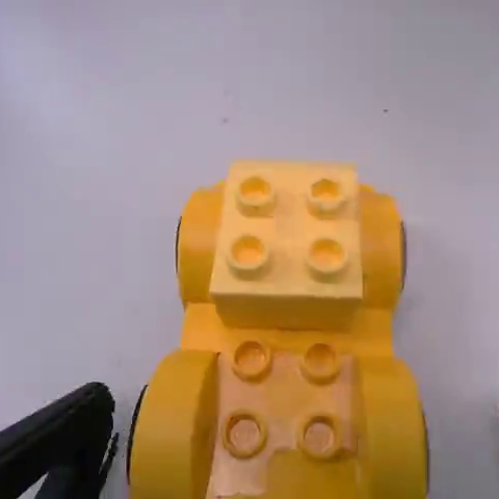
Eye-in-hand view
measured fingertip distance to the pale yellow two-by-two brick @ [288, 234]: 4.0 cm
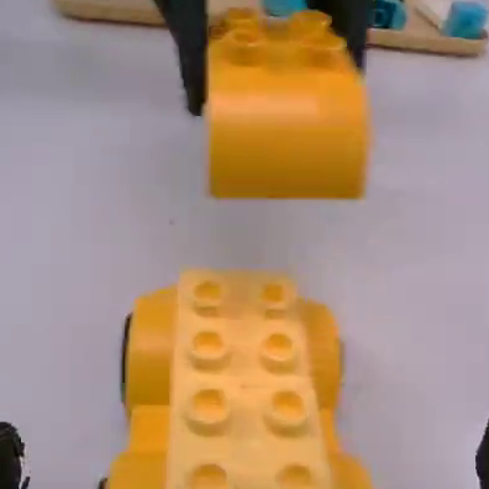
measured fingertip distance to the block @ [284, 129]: 6.2 cm
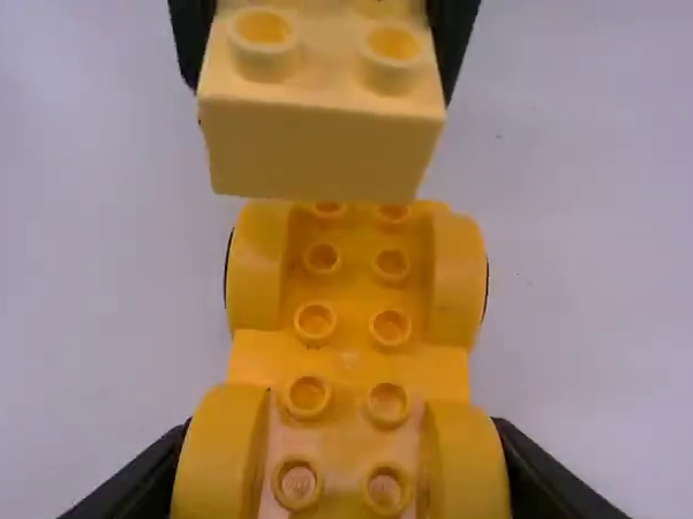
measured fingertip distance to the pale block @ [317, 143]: 6.3 cm
